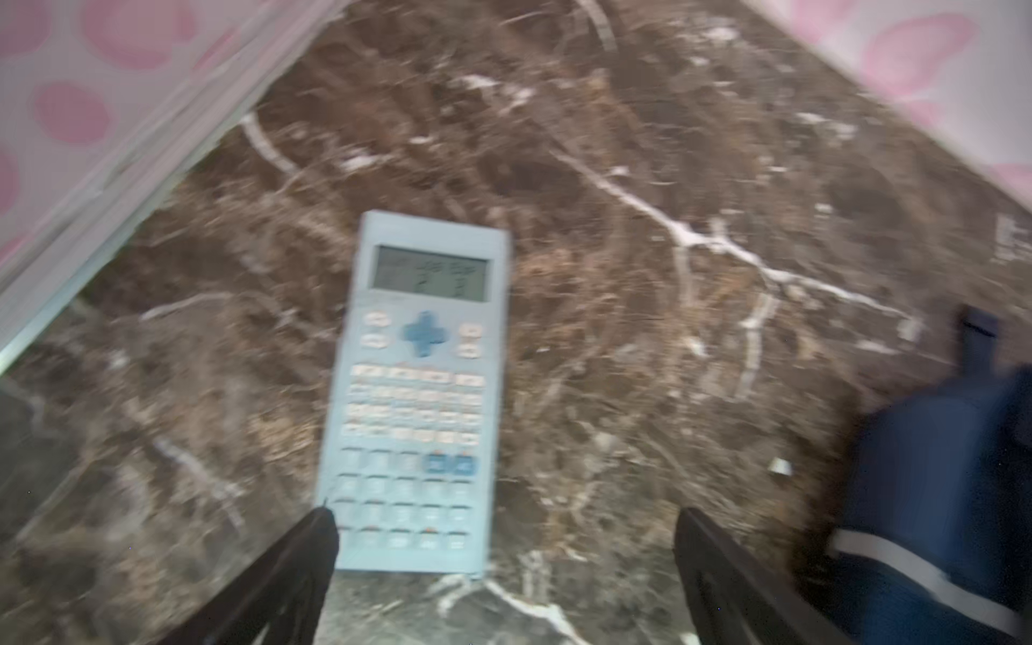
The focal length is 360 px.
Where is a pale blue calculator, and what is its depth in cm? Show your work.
Location: (415, 391)
Endpoints: (331, 388), (500, 401)
Size in the image = √((500 - 331)² + (401 - 388)²) = 169 px
Actual size ≈ 8.2 cm
Depth = focal length · actual size / size in the image = 360 · 8.2 / 169 = 17.5 cm
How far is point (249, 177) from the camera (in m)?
0.20
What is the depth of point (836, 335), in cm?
24.0
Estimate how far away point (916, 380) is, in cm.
24.3
